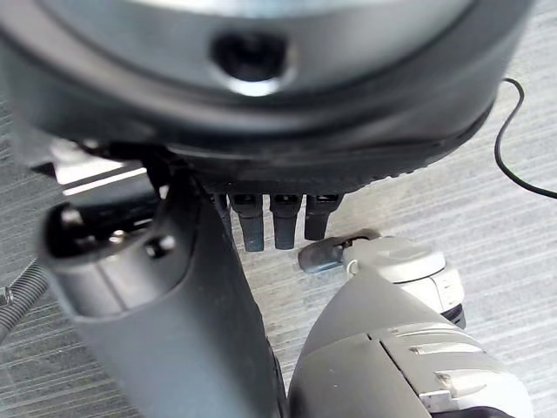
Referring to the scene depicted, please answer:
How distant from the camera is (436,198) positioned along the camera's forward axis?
63.8cm

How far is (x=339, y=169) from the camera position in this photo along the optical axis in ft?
0.237

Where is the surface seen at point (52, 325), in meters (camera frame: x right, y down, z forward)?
(-0.570, 0.272, 0.663)

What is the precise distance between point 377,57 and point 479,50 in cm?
2.1

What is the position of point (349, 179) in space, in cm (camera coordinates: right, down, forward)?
(2.2, -1.2, 8.0)

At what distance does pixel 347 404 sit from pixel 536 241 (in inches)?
31.24

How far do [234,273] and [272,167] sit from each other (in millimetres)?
32

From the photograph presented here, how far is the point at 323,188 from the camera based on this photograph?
88mm

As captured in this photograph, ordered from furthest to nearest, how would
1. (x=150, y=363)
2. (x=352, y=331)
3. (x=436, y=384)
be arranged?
(x=352, y=331)
(x=436, y=384)
(x=150, y=363)

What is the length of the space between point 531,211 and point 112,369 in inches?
34.09

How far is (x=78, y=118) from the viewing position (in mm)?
49

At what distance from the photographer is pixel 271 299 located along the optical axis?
2.143 feet

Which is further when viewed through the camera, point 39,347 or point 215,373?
point 39,347

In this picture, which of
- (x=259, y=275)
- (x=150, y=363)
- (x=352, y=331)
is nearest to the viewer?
(x=150, y=363)

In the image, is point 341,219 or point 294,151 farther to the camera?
point 341,219

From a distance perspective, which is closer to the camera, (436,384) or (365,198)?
(436,384)

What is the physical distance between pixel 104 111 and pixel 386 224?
0.687 m

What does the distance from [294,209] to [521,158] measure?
752 mm

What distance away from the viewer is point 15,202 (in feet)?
2.421

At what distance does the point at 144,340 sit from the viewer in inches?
2.14

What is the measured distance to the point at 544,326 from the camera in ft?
2.227

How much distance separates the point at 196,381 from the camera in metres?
0.063

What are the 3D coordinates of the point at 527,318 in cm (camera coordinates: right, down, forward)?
(65.7, 26.2, 67.8)
